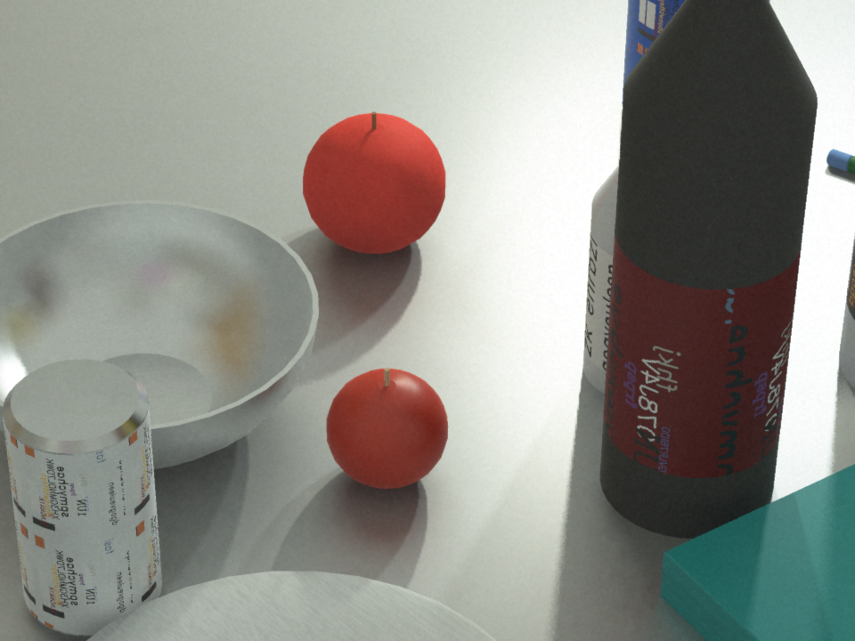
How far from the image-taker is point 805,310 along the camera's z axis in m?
1.48

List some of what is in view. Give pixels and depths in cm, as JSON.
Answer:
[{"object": "can", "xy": [83, 494], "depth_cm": 121.4}]

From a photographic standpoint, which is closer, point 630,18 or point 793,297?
point 793,297

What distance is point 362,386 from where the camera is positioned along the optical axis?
1.34 metres

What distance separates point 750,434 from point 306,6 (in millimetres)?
546

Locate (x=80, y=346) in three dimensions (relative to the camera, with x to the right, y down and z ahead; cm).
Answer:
(-18.5, 1.4, 143.6)

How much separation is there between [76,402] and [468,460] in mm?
240

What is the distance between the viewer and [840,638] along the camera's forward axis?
1.23 metres

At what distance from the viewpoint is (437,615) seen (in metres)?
1.27

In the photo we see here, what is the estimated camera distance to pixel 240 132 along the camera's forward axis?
1609 millimetres

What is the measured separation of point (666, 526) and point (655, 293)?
0.461 feet

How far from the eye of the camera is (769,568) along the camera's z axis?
1.27 meters

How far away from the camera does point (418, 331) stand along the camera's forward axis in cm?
145.9

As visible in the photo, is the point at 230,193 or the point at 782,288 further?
the point at 230,193

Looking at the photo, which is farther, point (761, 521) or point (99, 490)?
point (761, 521)

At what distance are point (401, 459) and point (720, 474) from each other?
6.16 inches

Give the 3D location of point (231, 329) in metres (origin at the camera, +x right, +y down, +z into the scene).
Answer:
(-0.105, 0.005, 1.436)

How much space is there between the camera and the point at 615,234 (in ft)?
4.16
